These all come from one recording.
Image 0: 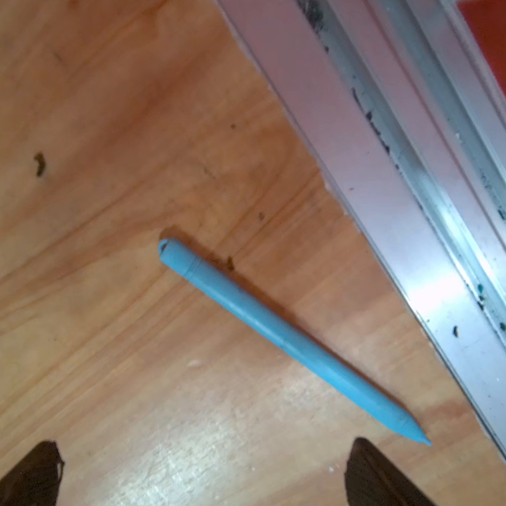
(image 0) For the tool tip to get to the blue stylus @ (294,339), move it 31 mm to the right, 12 mm up and 35 mm forward.
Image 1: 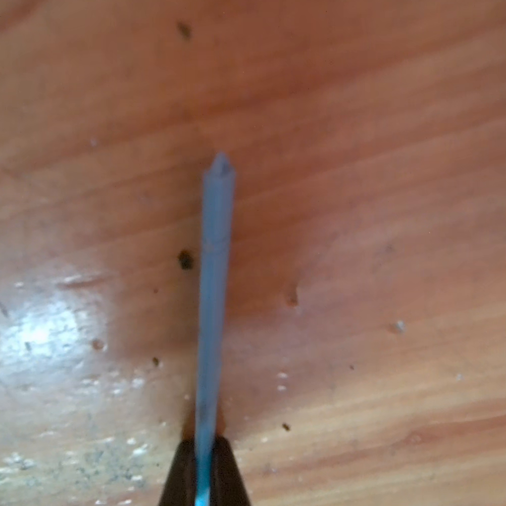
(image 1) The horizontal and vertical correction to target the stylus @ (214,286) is 1 mm to the right and 54 mm up.
